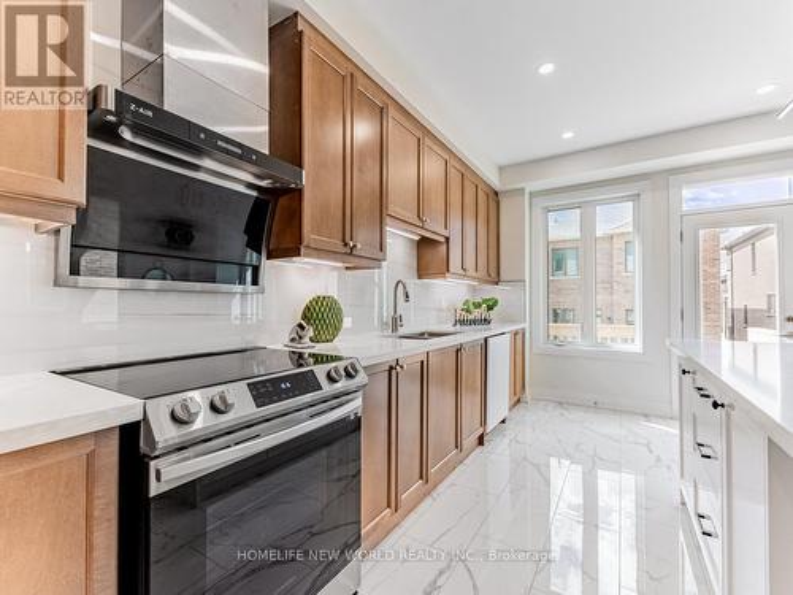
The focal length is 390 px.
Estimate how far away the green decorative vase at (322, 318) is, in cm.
206.6
